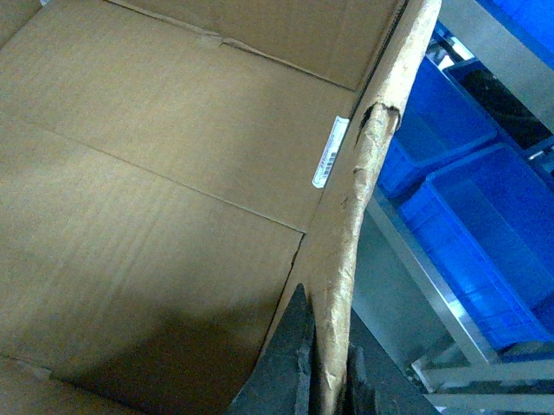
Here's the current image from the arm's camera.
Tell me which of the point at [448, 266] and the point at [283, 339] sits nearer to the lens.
point at [283, 339]
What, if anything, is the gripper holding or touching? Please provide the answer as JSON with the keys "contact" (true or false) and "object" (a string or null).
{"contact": true, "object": "wall of the cardboard box"}
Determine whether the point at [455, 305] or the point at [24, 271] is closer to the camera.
point at [24, 271]
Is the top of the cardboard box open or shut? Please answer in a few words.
It is open.
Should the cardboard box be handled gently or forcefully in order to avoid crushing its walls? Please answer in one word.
Gently
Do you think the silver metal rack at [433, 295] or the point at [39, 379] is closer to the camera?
point at [39, 379]
